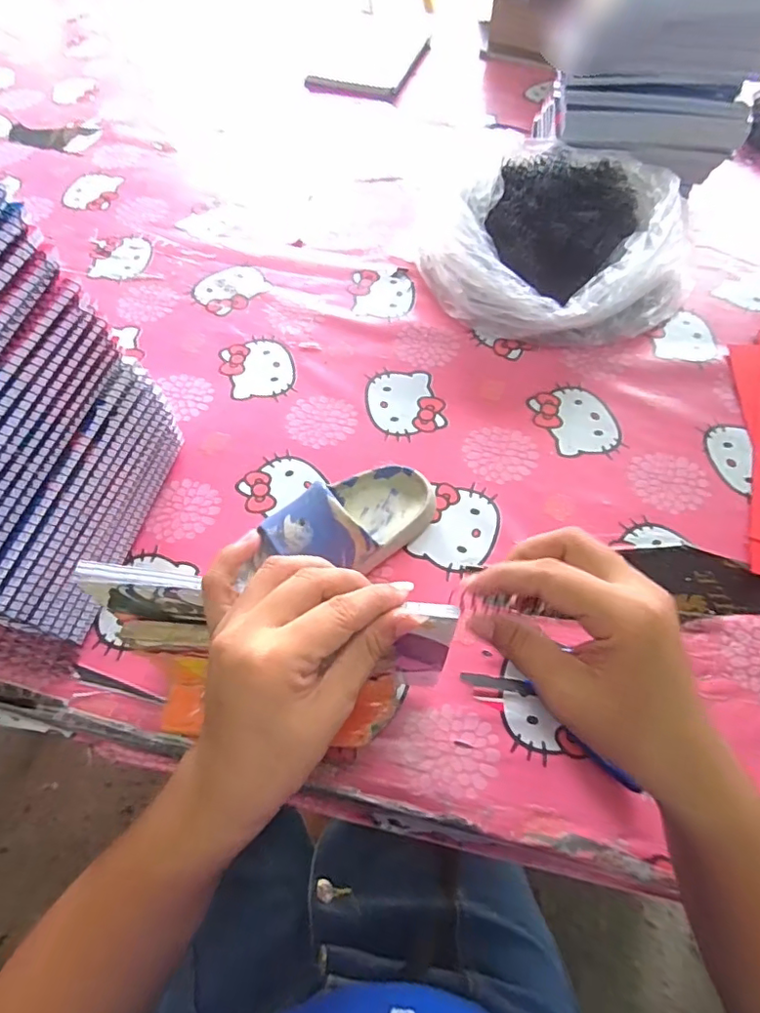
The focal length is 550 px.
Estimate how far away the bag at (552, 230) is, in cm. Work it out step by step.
Endpoints: (420, 244), (688, 244)
True size ≈ 28.4 cm
Size in pixels = 688 − 420 = 268 px
Distance = focal length × true size ÷ size in pixels = 550 × 28.4 ÷ 268 = 58.3 cm
